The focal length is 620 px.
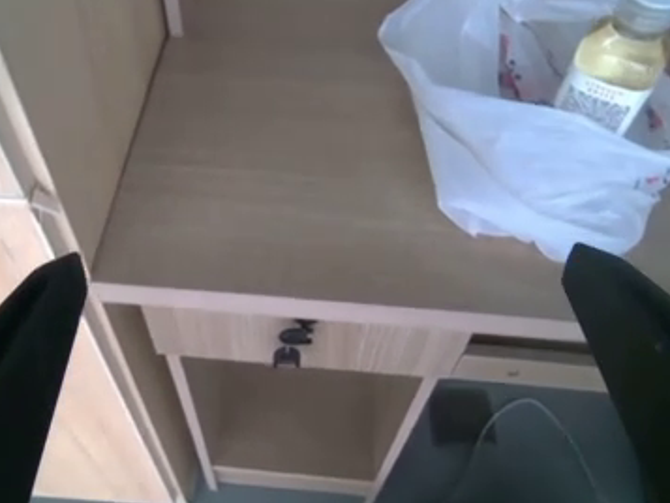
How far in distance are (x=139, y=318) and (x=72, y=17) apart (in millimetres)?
297

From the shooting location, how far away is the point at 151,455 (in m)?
0.768

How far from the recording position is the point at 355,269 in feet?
1.676

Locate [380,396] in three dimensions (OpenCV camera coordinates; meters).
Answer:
(0.069, 0.232, 0.995)

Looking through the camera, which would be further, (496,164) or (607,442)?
(607,442)

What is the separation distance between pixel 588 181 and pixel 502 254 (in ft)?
0.281

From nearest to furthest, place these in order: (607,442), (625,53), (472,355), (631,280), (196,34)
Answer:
(631,280) → (625,53) → (472,355) → (196,34) → (607,442)

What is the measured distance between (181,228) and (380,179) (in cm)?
18.3

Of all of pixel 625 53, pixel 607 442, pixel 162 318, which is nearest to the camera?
pixel 625 53

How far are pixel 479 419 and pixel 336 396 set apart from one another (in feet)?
0.992

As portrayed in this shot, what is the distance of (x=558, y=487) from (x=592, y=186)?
818mm

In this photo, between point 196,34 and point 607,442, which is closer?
point 196,34

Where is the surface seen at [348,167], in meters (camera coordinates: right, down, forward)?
(0.010, -0.074, 0.580)

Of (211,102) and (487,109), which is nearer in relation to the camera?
(487,109)

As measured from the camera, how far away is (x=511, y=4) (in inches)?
26.32

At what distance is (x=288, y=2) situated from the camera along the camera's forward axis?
735 millimetres

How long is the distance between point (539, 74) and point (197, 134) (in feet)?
1.155

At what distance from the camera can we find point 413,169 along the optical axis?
0.586 meters

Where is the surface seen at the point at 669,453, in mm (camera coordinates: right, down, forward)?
(51, 31, 101)

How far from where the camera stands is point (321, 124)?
613 millimetres

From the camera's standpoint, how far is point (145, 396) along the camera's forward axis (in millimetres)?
673

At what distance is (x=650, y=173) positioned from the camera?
50.5 cm

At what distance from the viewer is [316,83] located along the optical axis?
2.131 ft
